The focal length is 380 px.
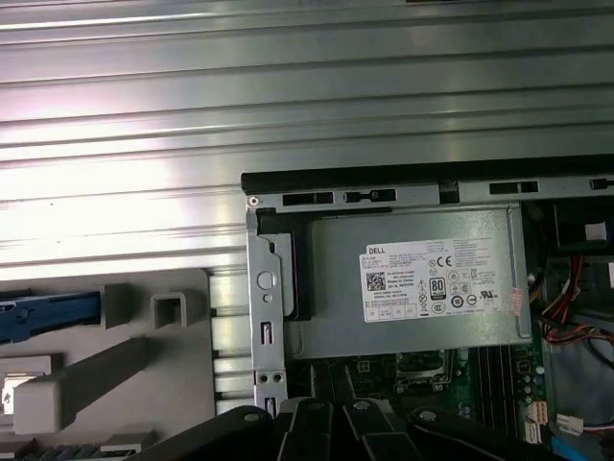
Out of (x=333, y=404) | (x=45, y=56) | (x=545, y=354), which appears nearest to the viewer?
(x=333, y=404)

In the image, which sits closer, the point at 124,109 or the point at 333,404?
the point at 333,404

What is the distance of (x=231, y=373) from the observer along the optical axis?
0.36 m

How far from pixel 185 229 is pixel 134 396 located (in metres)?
0.16

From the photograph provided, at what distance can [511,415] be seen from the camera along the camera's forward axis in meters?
0.34

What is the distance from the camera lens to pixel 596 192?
20.5 centimetres

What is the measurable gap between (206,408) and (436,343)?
0.24m

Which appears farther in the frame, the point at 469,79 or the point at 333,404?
the point at 469,79

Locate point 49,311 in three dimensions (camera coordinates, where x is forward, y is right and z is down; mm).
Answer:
(262, -180, 53)

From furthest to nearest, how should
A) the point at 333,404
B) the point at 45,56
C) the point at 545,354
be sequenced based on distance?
the point at 45,56
the point at 545,354
the point at 333,404

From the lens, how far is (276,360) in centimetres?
19.2

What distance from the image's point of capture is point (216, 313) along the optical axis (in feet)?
1.20

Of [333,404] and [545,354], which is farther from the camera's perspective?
[545,354]

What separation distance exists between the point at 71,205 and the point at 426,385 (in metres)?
0.38

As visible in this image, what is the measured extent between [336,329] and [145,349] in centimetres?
23.2

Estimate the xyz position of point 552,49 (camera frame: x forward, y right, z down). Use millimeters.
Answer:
(384, 251, -190)

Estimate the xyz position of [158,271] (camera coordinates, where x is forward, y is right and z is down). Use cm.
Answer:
(36.3, -14.2, 3.4)

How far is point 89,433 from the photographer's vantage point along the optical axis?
1.142ft

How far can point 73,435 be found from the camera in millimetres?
348

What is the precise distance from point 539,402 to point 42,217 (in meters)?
0.50

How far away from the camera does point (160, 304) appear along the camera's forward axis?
0.33 metres

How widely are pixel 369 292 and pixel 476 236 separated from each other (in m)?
0.07

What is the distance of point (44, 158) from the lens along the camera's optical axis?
373mm
